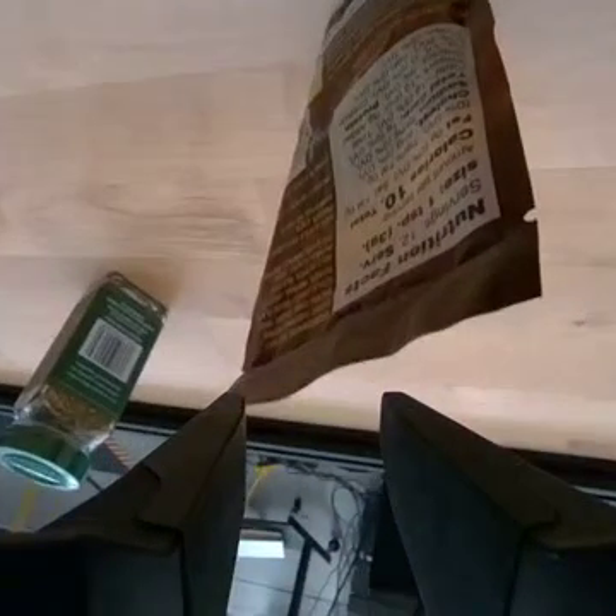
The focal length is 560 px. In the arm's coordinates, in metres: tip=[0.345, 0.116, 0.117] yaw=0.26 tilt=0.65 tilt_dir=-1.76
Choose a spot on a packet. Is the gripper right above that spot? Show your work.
Packet: at (396, 178)
Going straight down, the gripper lands at: (419, 88)
Offset right in the image ~ 0.003 m
Offset up in the image ~ 0.027 m, ignoring height (the point only appears below the landing spot because of the viewpoint)
Image right, in the arm's axes = (cos(yaw), sin(yaw)) = (cos(0.26), sin(0.26)) = (0.966, 0.257)
Image up, in the arm's axes = (-sin(yaw), cos(yaw)) = (-0.257, 0.966)
Move = offset right * image right + offset up * image up = 0.003 * (0.966, 0.257) + 0.027 * (-0.257, 0.966) = (-0.004, 0.027) m
Target = tip + move = (0.345, 0.116) + (-0.004, 0.027) = (0.341, 0.143) m
Distance to move = sqrt((-0.004)**2 + 0.027**2) = 0.027 m
Lined up (within 0.02 m)? 0.027 >= 0.02, so no
